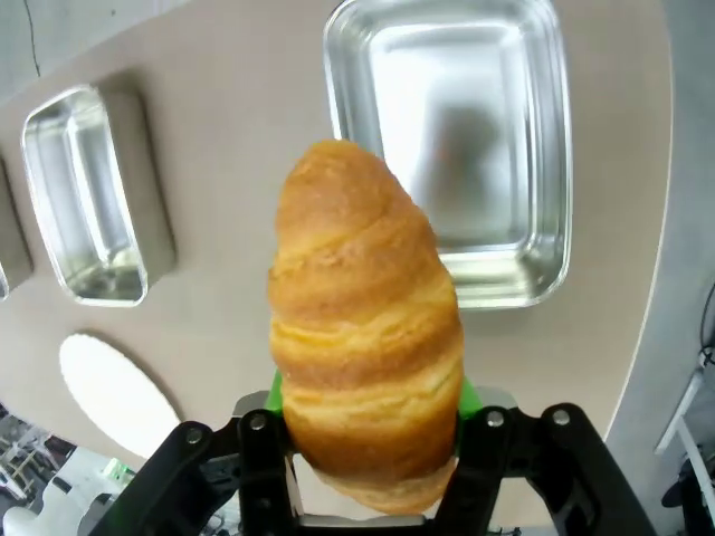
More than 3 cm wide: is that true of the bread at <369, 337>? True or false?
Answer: True
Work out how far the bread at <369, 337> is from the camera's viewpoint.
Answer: About 9.3 cm
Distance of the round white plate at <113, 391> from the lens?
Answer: About 46.6 cm
